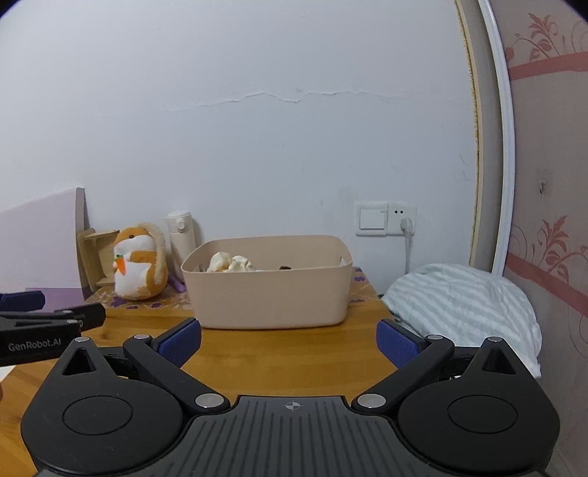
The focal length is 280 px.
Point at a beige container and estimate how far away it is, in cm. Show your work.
Pixel: (307, 295)
Endpoints: (186, 285), (350, 279)
Size in the image = √((350 - 186)² + (285 - 279)²) = 164 px
True size ≈ 27.4 cm
Distance = focal length × true size / size in the image = 280 × 27.4 / 164 = 46.8 cm
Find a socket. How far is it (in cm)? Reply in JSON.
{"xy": [399, 211], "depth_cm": 67.2}
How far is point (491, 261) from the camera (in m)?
0.692
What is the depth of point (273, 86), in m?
0.577
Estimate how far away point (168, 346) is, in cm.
9.5
